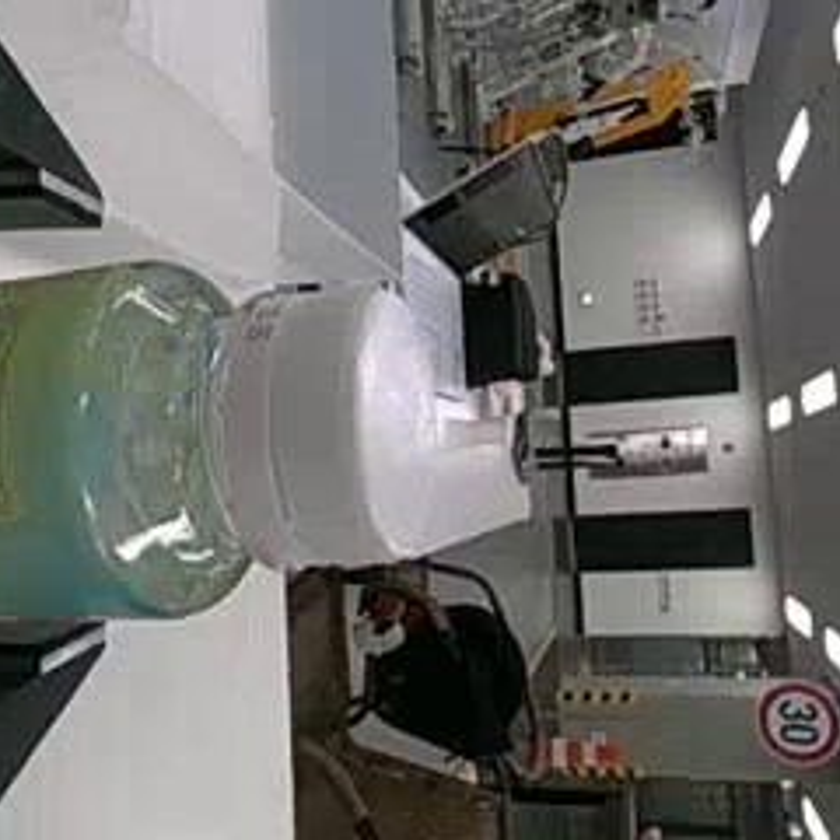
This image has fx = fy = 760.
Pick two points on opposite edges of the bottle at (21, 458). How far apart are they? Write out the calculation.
Actual span: about 4.9 cm
Edges: (18, 276), (25, 619)
Apparent span = sqrt((25 - 18)^2 + (619 - 276)^2) = 343 px
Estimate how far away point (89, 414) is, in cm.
9.3
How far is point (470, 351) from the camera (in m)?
1.449
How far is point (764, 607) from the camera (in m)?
6.727
